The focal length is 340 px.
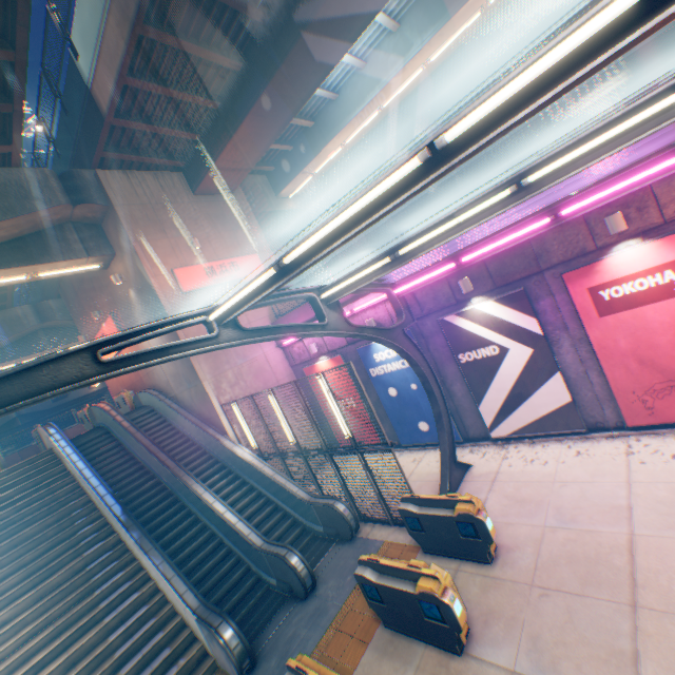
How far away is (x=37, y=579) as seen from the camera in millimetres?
9016

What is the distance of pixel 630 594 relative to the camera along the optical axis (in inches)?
212

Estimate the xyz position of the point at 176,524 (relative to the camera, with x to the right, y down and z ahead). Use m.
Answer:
(-5.25, 6.11, 11.01)

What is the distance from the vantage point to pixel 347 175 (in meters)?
37.3

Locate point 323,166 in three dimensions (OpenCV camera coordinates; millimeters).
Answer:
(-771, -9276, 18266)

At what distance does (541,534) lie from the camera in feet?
23.5

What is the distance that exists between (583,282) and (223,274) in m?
13.3

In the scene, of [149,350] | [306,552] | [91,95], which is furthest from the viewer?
[91,95]

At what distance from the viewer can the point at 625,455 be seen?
818 cm

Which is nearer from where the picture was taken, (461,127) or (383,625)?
(461,127)

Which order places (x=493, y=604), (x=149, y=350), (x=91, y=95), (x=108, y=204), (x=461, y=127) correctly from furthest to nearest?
(x=108, y=204), (x=91, y=95), (x=493, y=604), (x=149, y=350), (x=461, y=127)

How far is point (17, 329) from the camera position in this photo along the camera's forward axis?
2095 cm

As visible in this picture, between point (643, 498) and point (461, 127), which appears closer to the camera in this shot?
point (461, 127)

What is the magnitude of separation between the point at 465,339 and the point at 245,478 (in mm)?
9292

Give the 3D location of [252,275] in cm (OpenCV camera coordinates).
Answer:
(-411, -299, 1634)

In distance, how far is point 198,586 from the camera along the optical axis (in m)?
9.37

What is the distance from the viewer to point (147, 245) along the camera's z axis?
1337 cm

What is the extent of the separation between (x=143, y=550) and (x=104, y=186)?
41.6 ft

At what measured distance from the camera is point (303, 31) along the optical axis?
983 cm

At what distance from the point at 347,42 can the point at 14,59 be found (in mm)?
9147

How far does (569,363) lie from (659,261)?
3.07 metres

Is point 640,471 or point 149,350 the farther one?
point 640,471

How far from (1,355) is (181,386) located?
15.7 m
